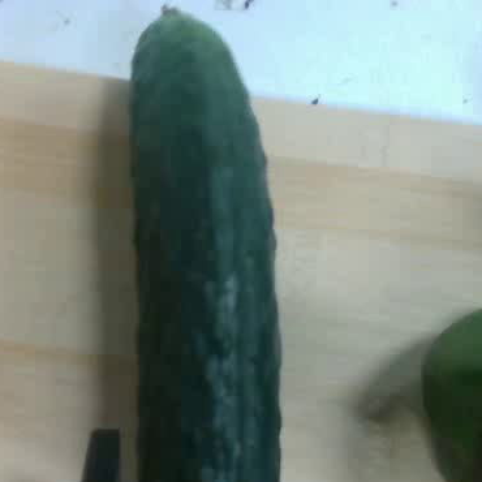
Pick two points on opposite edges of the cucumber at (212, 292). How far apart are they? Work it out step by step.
True size: about 3.5 cm
Edge pixels: (138, 295), (273, 291)
Size in pixels = sqrt((273 - 138)^2 + (295 - 291)^2) = 135 px
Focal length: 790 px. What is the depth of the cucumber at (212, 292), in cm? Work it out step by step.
Depth = focal length * true size / size in pixels = 790 * 3.5 / 135 = 20.5 cm
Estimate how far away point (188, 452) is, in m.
0.180
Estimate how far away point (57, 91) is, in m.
0.254
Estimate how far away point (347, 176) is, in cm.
25.4
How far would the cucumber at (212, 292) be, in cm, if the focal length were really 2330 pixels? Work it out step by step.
Depth = focal length * true size / size in pixels = 2330 * 3.5 / 135 = 60.4 cm
